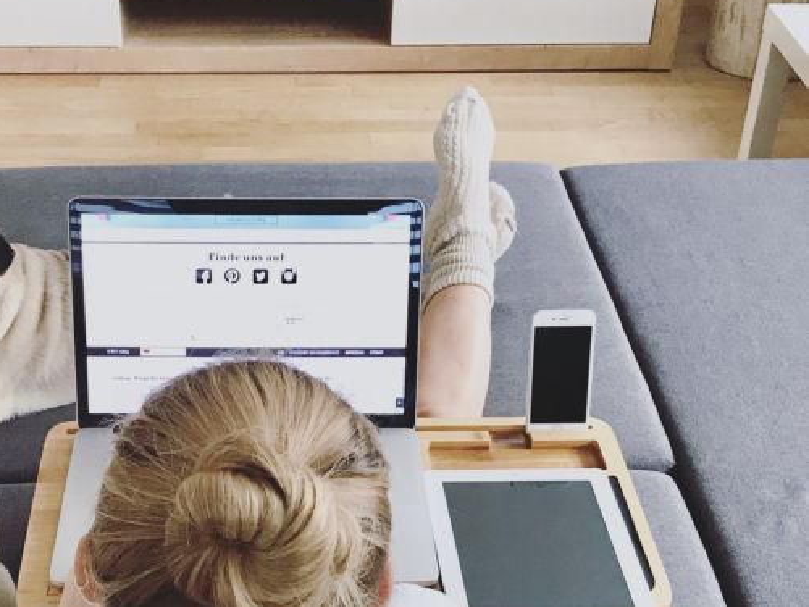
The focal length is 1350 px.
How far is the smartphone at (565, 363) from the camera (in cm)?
142.7
